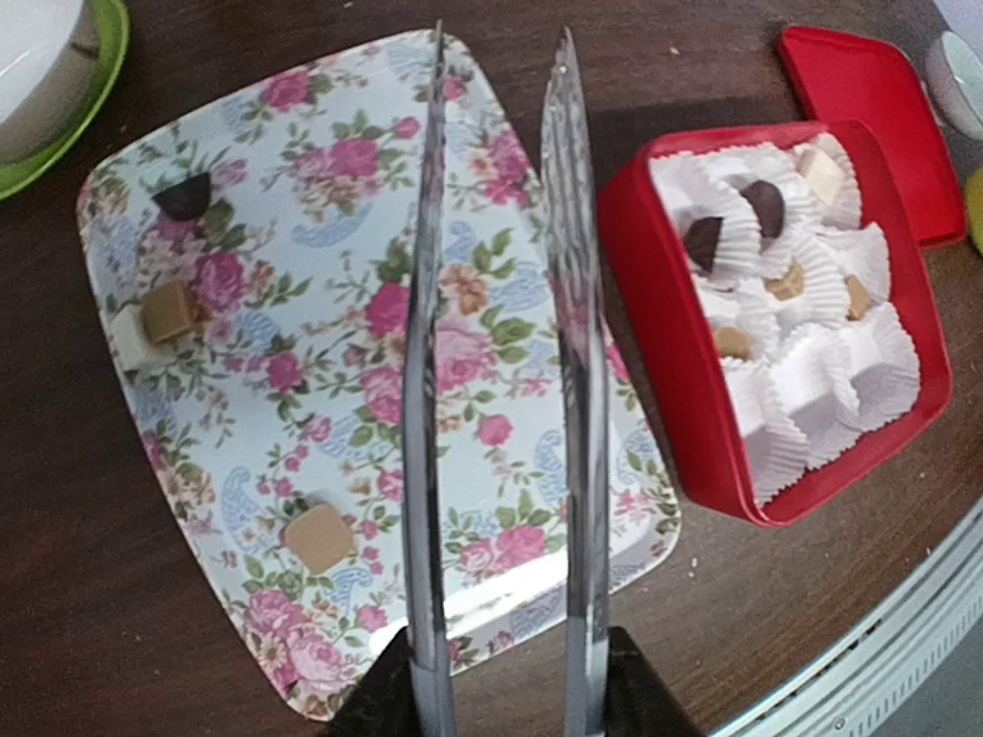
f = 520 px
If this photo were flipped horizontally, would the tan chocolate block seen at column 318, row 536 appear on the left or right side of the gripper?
right
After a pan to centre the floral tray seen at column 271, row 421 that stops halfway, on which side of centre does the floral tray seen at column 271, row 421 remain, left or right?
left
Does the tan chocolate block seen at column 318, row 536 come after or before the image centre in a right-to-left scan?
after
